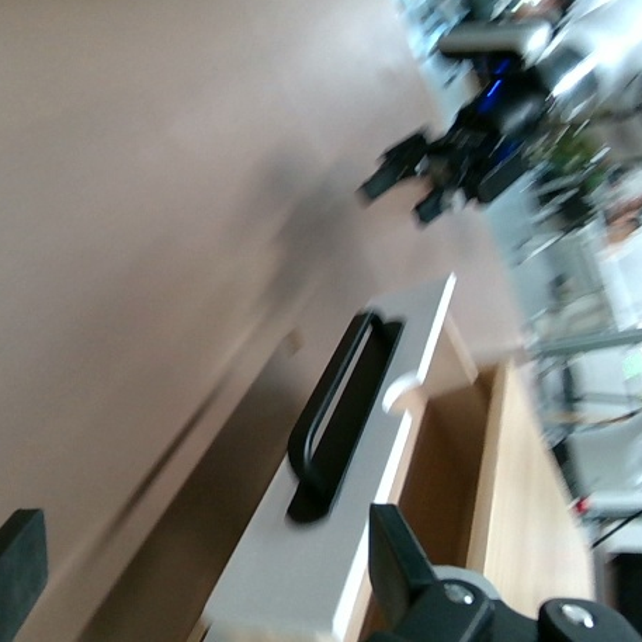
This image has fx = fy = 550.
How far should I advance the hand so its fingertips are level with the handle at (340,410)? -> 18.0 cm
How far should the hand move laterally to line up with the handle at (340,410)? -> right 7.1 cm
